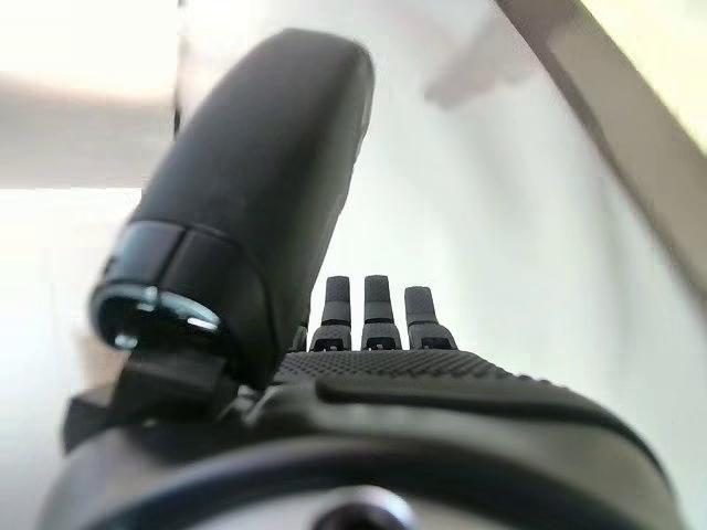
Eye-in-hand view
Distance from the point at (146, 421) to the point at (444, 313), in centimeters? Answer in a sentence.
The vector from the point at (444, 313) to the point at (146, 421) has a length of 37.2 centimeters.
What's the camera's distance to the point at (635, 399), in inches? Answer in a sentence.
The point at (635, 399) is at a depth of 12.0 inches.
